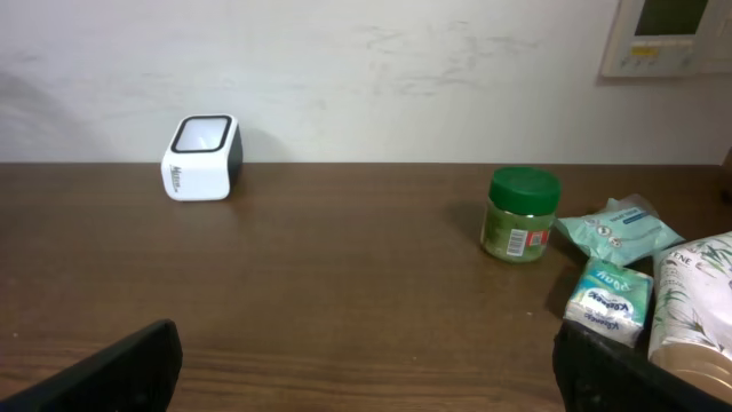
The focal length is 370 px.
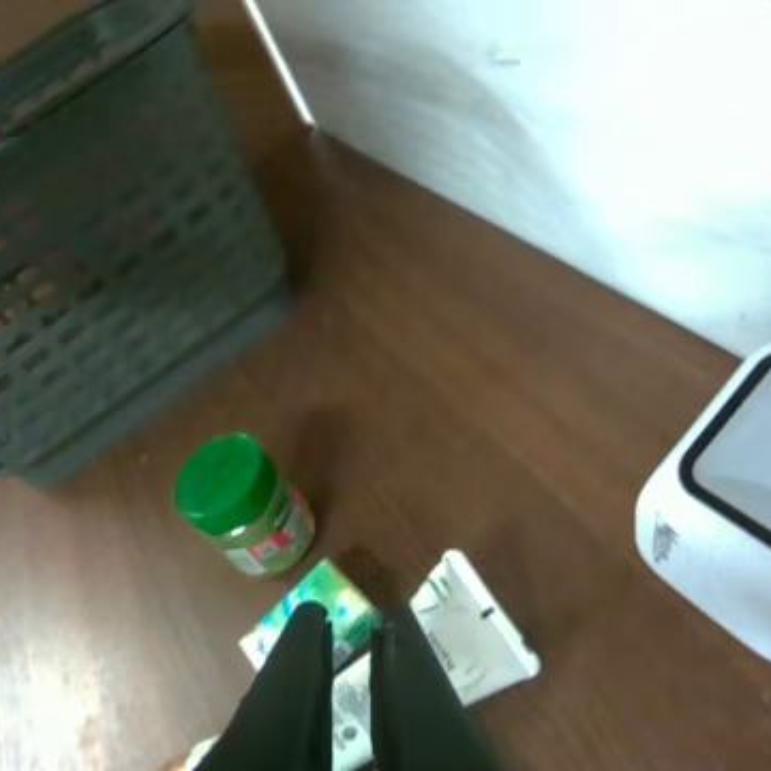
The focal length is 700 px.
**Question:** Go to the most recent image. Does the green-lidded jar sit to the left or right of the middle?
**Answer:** left

